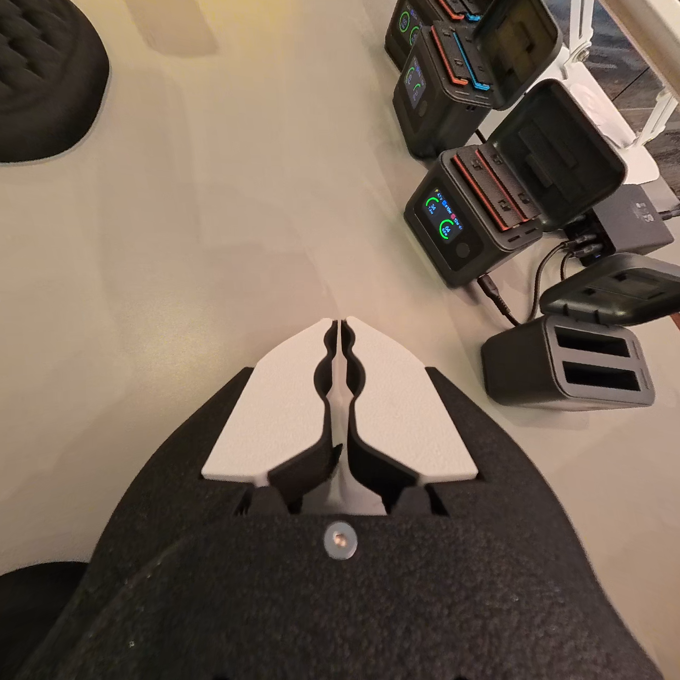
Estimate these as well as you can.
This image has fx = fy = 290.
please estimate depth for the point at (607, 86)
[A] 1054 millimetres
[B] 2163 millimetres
B

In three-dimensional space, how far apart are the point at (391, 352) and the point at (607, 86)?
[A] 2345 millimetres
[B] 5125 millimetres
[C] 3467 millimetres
C

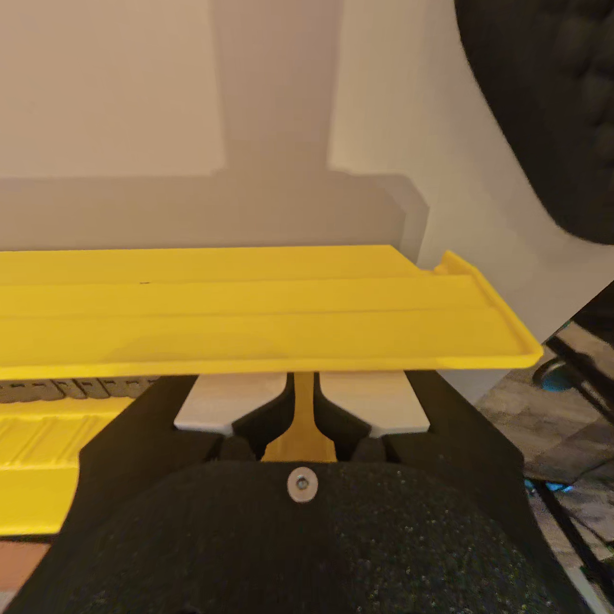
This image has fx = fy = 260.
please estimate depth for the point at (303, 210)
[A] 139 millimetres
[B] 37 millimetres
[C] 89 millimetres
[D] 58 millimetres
A

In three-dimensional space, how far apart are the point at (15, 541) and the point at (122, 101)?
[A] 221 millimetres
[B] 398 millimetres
B

